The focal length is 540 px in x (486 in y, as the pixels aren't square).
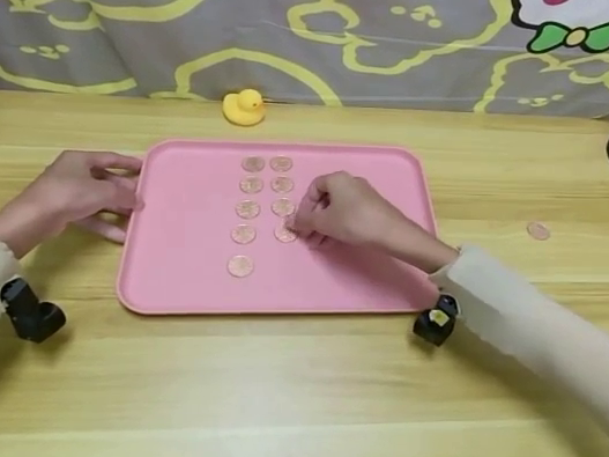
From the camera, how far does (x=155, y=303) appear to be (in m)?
0.49

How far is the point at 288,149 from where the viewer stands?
61.6 cm

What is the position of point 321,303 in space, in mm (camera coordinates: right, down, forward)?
(16, 76, 507)

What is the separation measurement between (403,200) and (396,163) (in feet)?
0.18

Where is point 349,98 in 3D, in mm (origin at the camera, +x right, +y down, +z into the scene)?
(57, -180, 657)

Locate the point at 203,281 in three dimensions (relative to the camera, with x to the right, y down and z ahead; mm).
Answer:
(-92, 53, 508)

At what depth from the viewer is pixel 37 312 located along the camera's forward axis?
1.370 feet

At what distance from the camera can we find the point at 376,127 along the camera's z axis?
2.128 ft

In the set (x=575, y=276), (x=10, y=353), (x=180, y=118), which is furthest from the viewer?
(x=180, y=118)

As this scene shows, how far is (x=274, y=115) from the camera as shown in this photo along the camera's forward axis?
652 millimetres

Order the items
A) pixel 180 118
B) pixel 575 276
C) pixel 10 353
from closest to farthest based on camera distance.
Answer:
pixel 10 353, pixel 575 276, pixel 180 118

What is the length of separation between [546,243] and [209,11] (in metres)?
0.45

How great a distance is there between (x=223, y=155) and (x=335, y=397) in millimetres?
305

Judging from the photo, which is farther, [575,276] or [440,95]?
[440,95]

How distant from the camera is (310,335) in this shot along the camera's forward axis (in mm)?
494

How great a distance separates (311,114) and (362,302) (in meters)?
0.28

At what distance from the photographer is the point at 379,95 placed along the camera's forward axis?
0.66m

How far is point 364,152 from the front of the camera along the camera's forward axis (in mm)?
620

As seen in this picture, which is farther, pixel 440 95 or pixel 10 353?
pixel 440 95

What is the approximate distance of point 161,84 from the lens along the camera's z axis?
62.5 centimetres

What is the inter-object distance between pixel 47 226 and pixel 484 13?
1.566ft

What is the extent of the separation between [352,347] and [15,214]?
298 mm

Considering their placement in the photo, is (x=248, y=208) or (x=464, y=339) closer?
(x=464, y=339)
